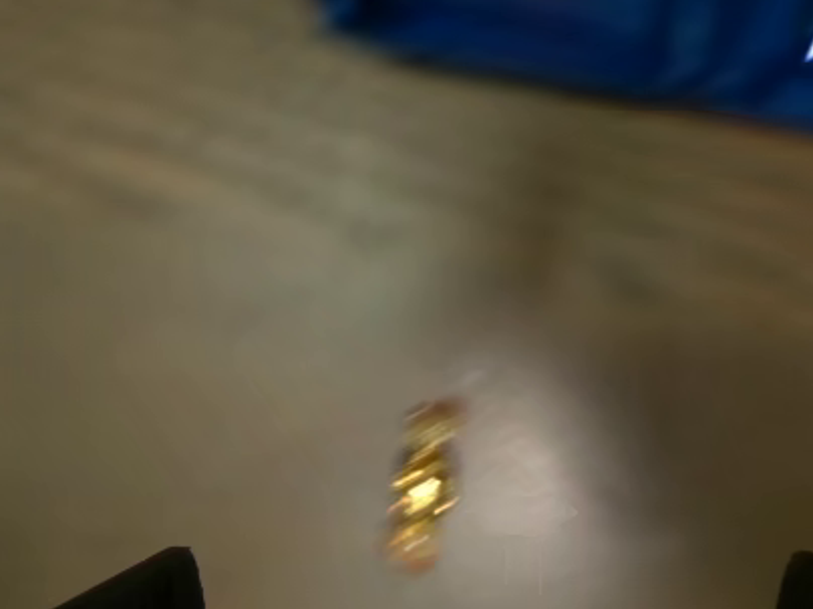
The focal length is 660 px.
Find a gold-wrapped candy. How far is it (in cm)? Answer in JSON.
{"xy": [425, 491], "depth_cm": 23.8}
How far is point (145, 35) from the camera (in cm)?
22.6
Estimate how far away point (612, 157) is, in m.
0.222
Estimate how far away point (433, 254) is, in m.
0.232
